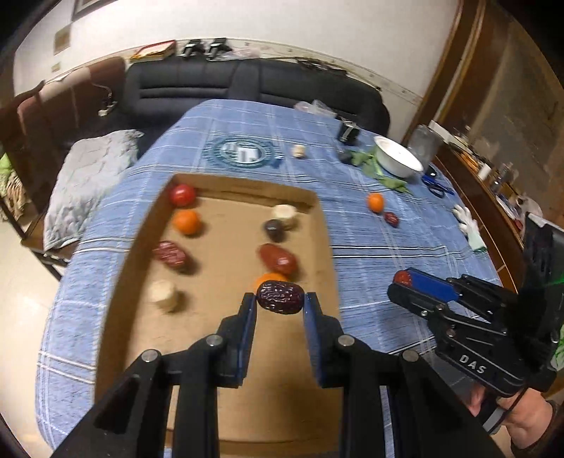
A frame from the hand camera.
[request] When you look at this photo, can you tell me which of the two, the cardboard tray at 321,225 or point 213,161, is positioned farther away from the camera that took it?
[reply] point 213,161
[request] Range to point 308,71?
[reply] 100.0 centimetres
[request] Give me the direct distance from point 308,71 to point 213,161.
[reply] 115.2 centimetres
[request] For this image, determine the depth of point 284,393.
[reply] 16.0 centimetres
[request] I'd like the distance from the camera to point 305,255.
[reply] 26.2 centimetres
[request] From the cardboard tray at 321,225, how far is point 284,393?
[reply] 19.1 centimetres
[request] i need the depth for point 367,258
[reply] 28.6 centimetres
